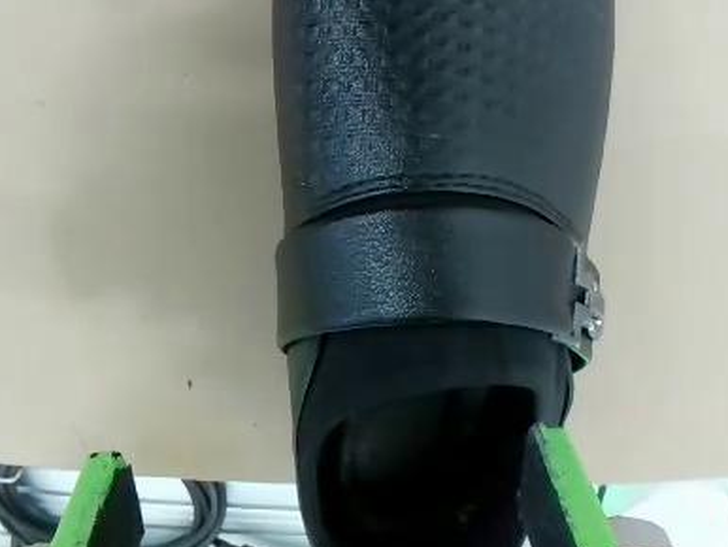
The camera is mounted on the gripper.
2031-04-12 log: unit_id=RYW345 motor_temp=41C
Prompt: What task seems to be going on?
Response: The gripper seems to be about to grasp a shoe or handle it near its opening.

Prompt: How far off is the black strapped shoe at (442, 174) from whoever took this picture, in mm? Roughly is fine. Format: JSON
Response: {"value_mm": 132}

Prompt: What distance separates the spot at pixel (340, 95) from the black strapped shoe at (442, 174), in mm? Roughly is fine. Format: JSON
Response: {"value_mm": 26}

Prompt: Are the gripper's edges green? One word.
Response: Yes

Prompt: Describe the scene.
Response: A black shoe with a textured upper and a wide strap lies on a plain tan surface, its opening toward the bottom of the view. Two green-edged gripper fingers reach in from the lower corners, one of them at the shoe's opening. Dark cables and some white material are visible beyond the edge of the tan surface.

Prompt: As seen in the photo, which lies farther from the camera: the spot at pixel (149, 121) or the spot at pixel (146, 298)? Format: JSON
Response: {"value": "spot at pixel (146, 298)"}

Prompt: What's the depth to the spot at pixel (283, 513), in mm? Roughly is fine. Format: JSON
Response: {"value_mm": 490}

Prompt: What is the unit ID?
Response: RYW345

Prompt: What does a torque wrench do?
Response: It tightens a fastener to a chosen amount of torque.

